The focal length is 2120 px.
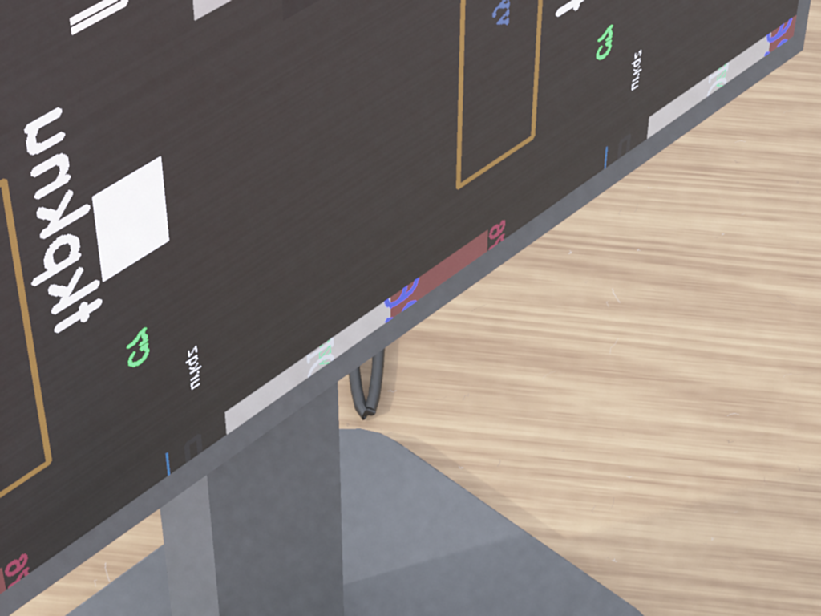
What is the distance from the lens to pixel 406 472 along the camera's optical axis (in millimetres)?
804

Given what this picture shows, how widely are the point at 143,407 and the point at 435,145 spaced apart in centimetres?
11.8

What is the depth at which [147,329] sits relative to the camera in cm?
55.8

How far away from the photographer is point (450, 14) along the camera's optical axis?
0.592 m

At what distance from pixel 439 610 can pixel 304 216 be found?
8.58 inches

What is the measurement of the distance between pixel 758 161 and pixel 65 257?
19.88 inches

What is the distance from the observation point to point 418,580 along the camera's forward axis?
76.4 cm

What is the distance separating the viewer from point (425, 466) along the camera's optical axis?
0.806 m

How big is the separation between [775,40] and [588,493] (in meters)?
0.187

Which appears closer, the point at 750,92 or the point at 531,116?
the point at 531,116

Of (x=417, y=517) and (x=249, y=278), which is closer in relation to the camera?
(x=249, y=278)

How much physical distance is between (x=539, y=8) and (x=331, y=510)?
18.2 centimetres

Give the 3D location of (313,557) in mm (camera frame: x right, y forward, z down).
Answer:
(-32, 702, 83)

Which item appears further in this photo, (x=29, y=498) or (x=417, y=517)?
(x=417, y=517)

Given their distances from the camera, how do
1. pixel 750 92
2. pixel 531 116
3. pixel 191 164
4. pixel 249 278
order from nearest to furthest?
pixel 191 164 < pixel 249 278 < pixel 531 116 < pixel 750 92

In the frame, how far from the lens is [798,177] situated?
95.1cm

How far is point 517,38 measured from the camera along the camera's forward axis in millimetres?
623

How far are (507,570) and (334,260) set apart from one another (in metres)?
0.202

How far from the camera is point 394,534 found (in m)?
0.780

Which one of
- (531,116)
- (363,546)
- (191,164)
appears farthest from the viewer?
(363,546)

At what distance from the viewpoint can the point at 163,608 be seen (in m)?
0.754

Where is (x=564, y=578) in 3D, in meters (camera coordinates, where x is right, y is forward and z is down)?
(0.055, 0.765, 0.098)

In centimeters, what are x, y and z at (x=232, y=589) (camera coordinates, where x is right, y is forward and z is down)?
(-5.7, 67.4, 9.0)
